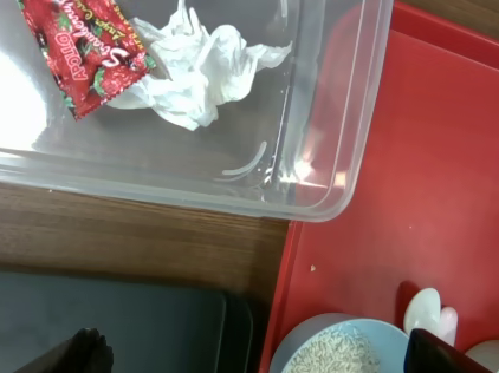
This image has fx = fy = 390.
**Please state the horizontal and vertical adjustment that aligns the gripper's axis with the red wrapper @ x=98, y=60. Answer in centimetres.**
8.9 cm left, then 5.5 cm up.

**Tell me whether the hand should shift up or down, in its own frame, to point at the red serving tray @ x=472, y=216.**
Down.

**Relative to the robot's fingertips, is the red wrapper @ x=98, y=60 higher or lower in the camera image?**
Higher.

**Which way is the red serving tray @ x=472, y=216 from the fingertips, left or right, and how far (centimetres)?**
18.5 cm right.

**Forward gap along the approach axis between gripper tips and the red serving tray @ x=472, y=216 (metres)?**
Approximately 0.225 m.

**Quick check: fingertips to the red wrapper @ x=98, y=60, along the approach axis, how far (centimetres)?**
Approximately 15.9 cm.

